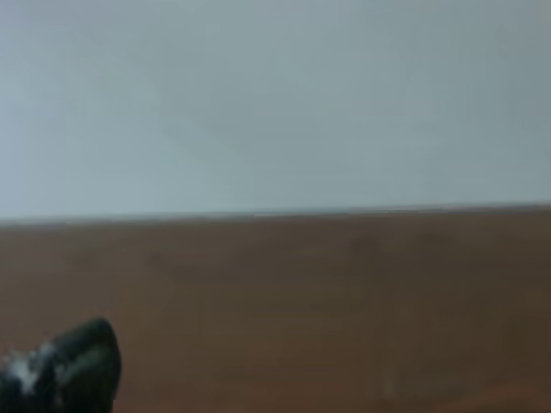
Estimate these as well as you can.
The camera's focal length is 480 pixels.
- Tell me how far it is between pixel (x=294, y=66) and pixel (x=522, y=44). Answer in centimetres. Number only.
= 27.8
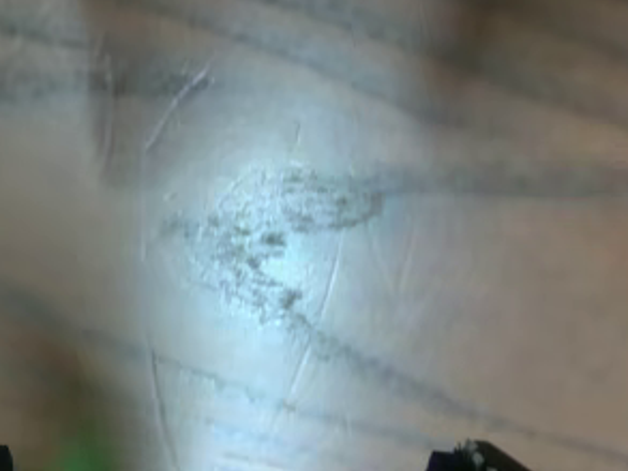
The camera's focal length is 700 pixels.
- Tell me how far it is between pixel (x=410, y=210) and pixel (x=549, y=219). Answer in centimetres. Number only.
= 2.6
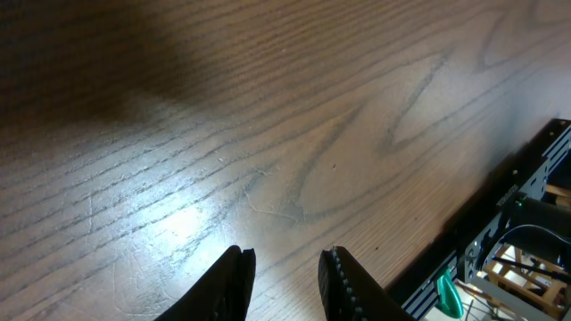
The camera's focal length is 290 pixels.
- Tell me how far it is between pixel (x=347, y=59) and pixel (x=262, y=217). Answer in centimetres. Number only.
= 11.5
